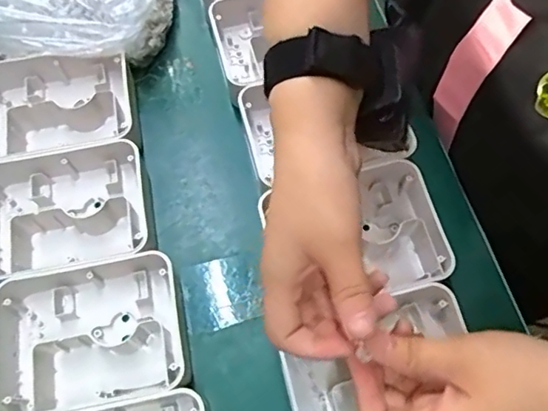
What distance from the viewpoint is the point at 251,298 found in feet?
1.36

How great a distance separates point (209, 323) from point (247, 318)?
0.095ft

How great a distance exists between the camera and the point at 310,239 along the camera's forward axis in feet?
0.88

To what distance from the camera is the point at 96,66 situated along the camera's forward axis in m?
0.47

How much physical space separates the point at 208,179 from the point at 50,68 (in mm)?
173

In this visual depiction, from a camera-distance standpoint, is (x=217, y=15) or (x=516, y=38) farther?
(x=217, y=15)

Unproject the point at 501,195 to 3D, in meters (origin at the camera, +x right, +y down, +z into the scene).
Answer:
(0.163, -0.007, 0.391)

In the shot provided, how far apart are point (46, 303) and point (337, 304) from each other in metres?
0.25

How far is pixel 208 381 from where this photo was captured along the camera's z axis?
392 mm

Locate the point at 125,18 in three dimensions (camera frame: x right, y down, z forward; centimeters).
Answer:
(-12.1, -15.2, 43.4)

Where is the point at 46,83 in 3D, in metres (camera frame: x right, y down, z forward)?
(-0.205, -0.109, 0.479)

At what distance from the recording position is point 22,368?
38.3 centimetres

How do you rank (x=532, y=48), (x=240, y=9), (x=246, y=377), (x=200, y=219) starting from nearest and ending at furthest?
(x=532, y=48), (x=246, y=377), (x=200, y=219), (x=240, y=9)

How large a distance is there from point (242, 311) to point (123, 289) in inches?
3.61

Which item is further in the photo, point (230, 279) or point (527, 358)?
point (230, 279)

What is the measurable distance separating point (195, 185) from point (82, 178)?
0.09 meters

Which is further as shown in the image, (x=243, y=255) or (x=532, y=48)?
(x=243, y=255)

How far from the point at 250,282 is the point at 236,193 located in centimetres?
7.8

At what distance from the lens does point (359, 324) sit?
254 millimetres

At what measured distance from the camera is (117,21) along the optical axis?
0.43m

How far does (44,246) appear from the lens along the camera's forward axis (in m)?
0.42

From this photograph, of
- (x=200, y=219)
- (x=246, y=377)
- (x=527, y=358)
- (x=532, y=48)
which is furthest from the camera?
(x=200, y=219)

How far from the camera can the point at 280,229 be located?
0.891 feet
